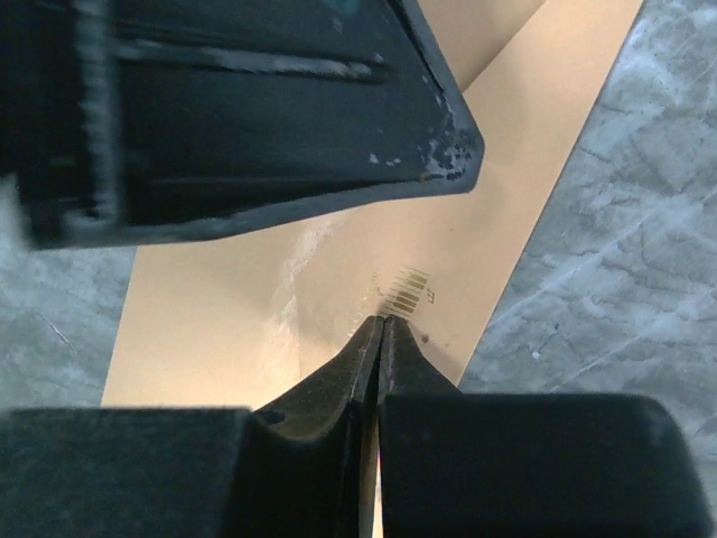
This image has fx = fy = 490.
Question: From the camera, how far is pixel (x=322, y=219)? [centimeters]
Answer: 14.9 centimeters or so.

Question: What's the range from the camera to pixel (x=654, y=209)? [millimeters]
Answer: Looks like 129 millimeters.

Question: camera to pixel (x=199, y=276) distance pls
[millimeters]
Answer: About 162 millimeters from the camera.

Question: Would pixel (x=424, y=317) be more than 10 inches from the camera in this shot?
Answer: no

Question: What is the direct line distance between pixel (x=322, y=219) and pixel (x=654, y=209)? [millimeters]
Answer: Around 96 millimeters, point to point.

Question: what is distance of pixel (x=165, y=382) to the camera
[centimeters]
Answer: It's about 17.6 centimeters away.

